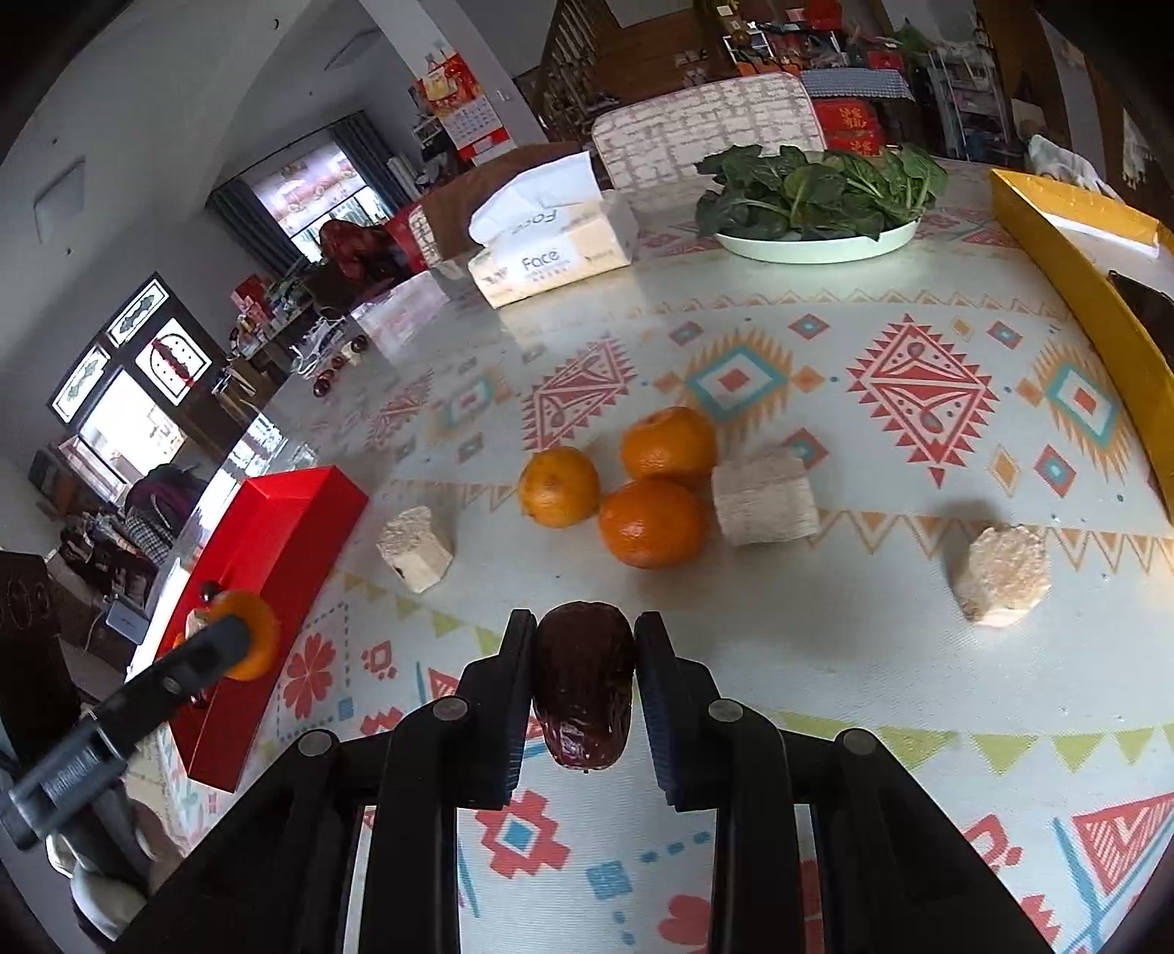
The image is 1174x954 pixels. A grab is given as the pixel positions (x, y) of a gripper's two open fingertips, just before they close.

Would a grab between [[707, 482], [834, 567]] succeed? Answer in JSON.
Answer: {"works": false, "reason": "blocked"}

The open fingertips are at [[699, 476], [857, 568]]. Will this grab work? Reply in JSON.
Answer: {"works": false, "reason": "blocked"}

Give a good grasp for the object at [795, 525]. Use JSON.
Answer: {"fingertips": [[749, 445], [796, 610]]}

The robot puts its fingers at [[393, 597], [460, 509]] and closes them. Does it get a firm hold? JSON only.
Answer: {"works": true}

